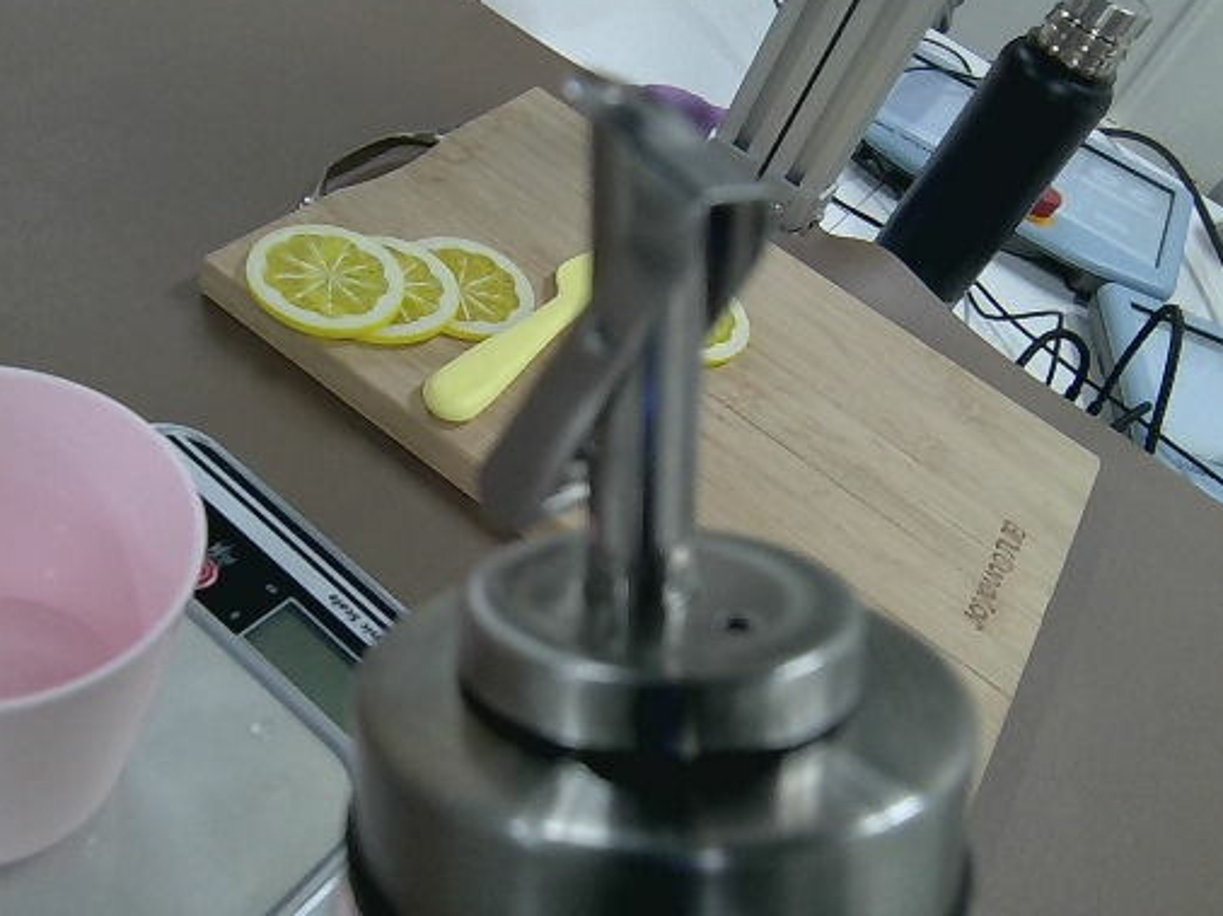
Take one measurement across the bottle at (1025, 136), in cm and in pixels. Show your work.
Actual size ≈ 6.6 cm
Edge pixels: (975, 97), (1062, 165)
Size in the image = √((1062 − 975)² + (165 − 97)²) = 110 px
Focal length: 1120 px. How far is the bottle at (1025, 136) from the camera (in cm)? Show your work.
Depth = focal length × actual size ÷ size in the image = 1120 × 6.6 ÷ 110 = 67.2 cm
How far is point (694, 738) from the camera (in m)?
0.14
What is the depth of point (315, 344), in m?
0.40
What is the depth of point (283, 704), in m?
0.28
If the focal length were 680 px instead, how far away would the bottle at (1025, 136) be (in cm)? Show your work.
Depth = focal length × actual size ÷ size in the image = 680 × 6.6 ÷ 110 = 40.8 cm
